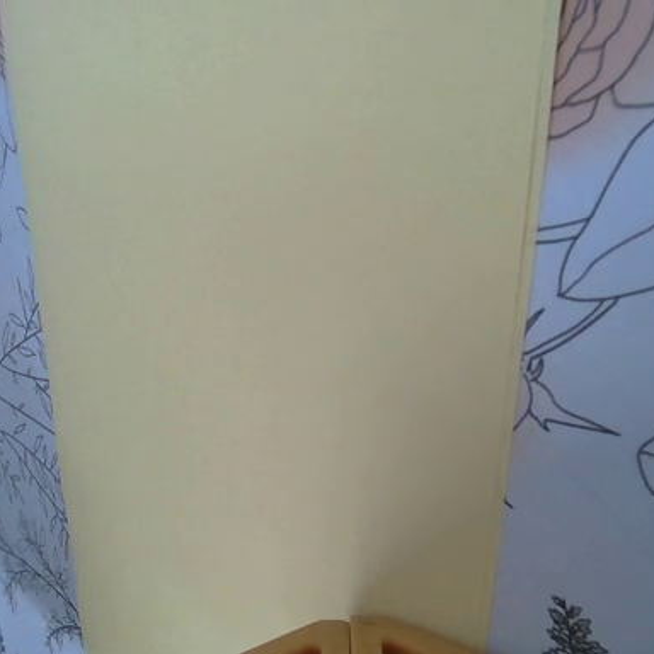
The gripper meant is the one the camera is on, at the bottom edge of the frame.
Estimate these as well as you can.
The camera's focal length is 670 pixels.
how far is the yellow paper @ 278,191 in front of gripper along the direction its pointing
The approach-axis offset between the TCP and the yellow paper @ 278,191 is 0.020 metres.

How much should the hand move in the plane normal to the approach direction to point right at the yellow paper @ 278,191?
To line the gripper up with the yellow paper @ 278,191 in its own frame, it should move 0.010 metres left and 0.059 metres up.

